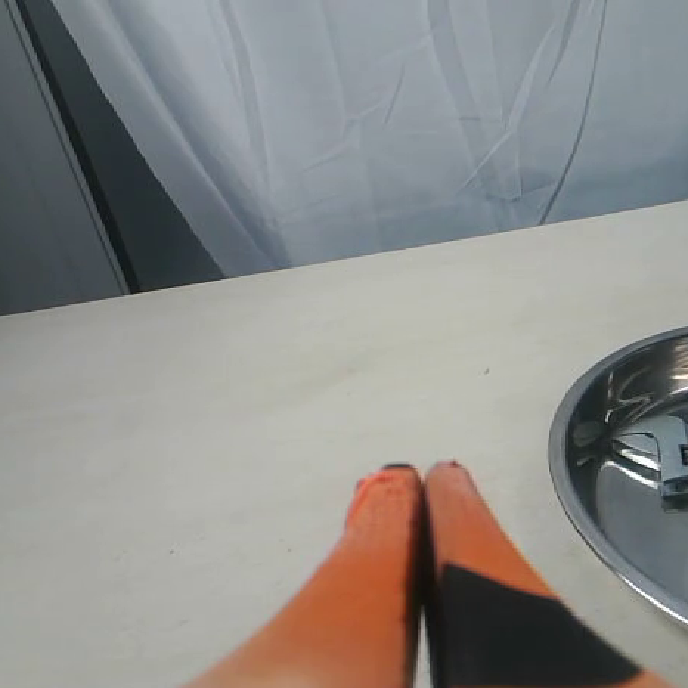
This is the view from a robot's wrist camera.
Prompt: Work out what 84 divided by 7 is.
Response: 12

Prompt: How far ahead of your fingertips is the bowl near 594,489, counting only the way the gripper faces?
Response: 8.9 inches

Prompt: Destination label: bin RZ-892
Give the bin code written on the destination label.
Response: RZ-892

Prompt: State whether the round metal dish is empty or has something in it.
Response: It has something in it.

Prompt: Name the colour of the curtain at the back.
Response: The curtain is white with a slight bluish-grey tint.

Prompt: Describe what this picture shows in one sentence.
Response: An orange and black gripper points over a pale, mostly bare tabletop, with a shiny metal dish holding a small object at the right edge and a sheer white curtain behind.

